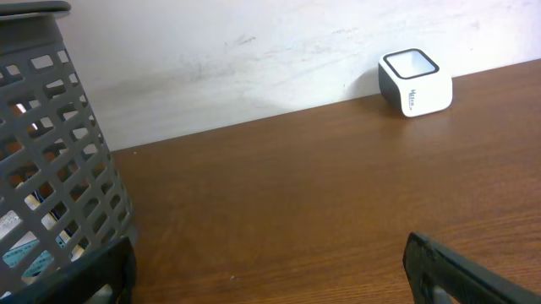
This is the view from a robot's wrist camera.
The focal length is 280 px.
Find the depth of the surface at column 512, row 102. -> 455 mm
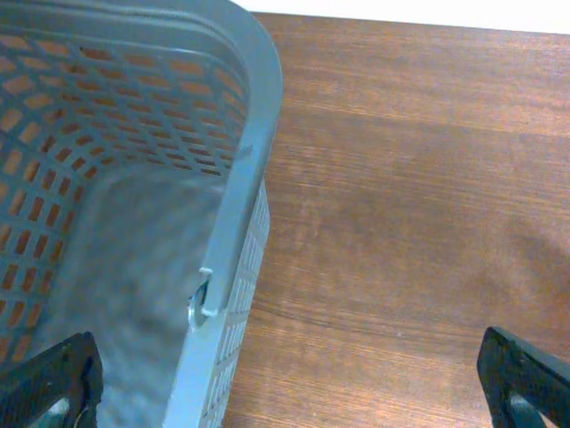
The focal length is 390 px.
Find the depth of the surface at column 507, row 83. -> 489 mm
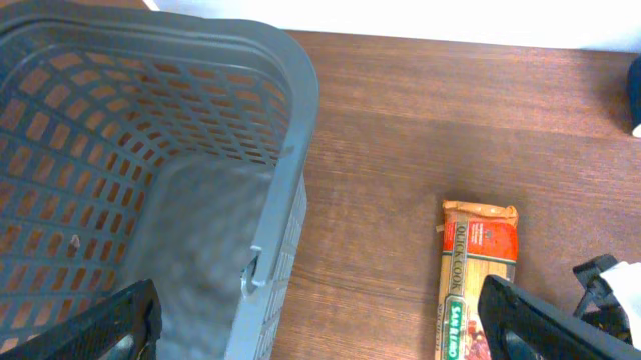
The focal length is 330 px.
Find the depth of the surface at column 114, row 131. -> 396 mm
